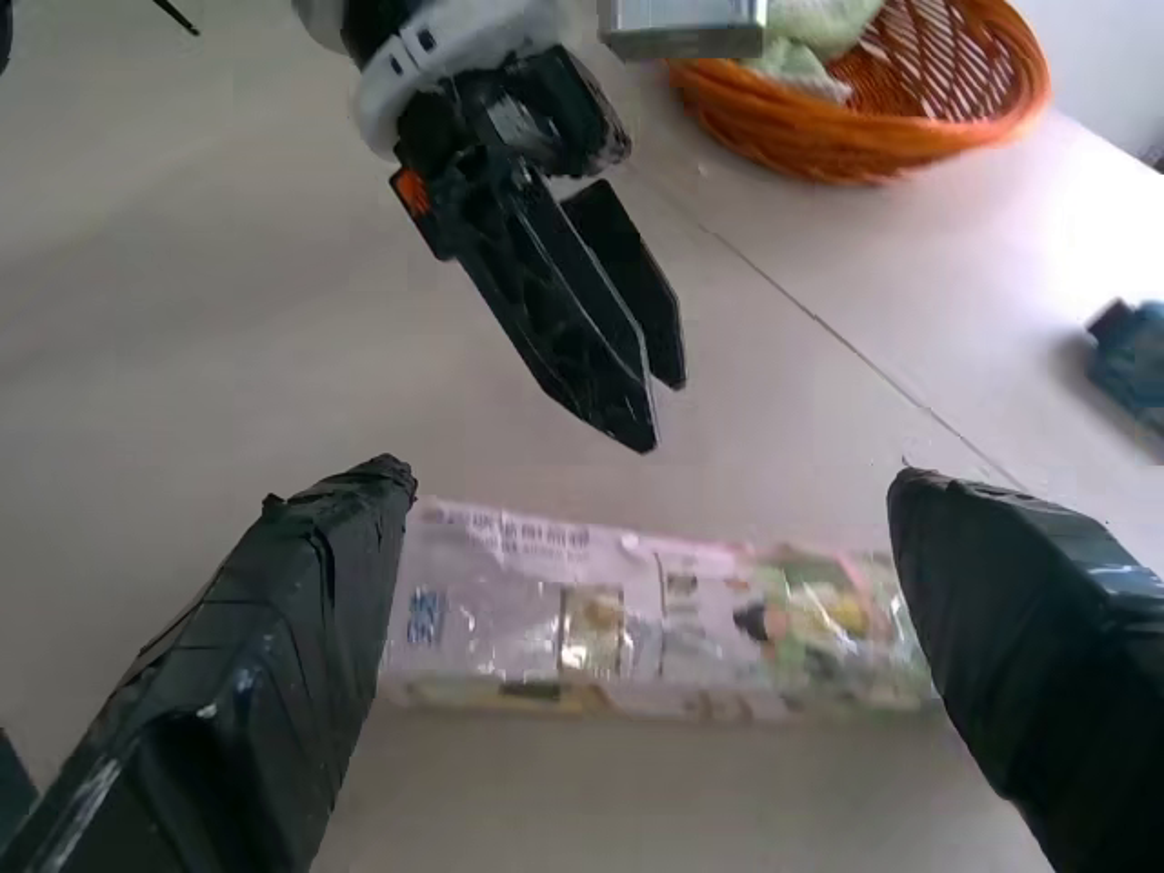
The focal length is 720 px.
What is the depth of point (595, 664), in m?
0.219
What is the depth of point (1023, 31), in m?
0.441
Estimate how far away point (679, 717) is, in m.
0.241
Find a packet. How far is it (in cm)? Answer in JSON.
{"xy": [655, 628], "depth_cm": 22.4}
